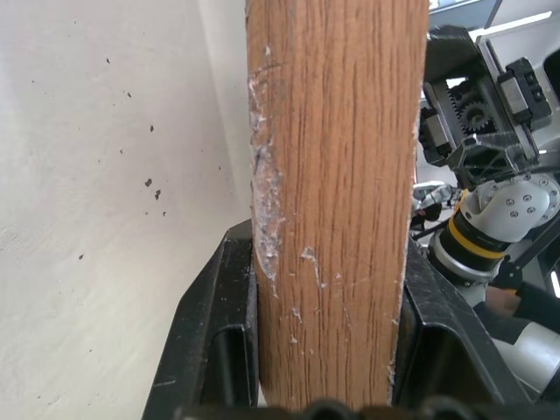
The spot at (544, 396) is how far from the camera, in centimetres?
26.2
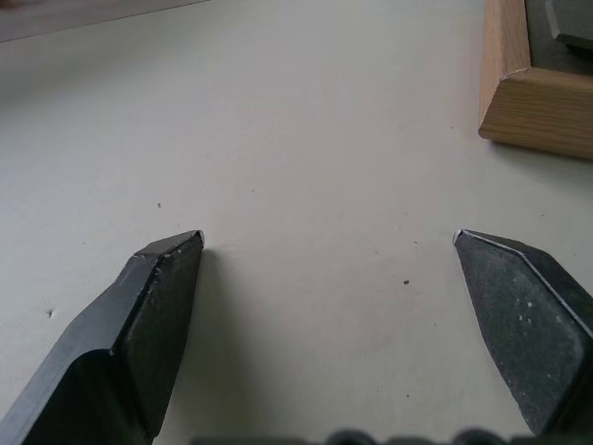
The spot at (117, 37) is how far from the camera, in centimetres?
16.6
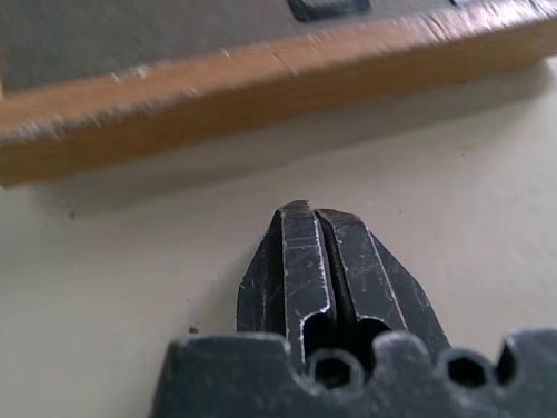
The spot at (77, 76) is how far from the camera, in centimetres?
10.1
